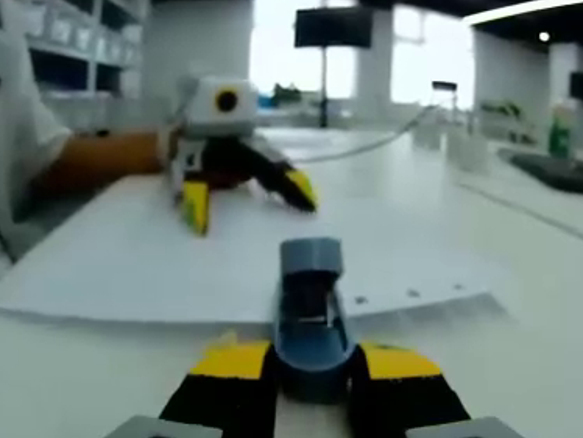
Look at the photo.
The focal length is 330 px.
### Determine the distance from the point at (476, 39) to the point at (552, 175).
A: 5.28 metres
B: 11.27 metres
A

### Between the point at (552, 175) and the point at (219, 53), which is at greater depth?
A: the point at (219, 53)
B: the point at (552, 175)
A

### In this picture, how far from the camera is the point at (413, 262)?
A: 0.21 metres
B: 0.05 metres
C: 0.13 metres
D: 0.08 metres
A

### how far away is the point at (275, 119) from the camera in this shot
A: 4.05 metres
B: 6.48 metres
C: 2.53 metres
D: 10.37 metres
C

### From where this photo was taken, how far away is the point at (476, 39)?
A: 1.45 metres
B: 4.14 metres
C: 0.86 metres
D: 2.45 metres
B

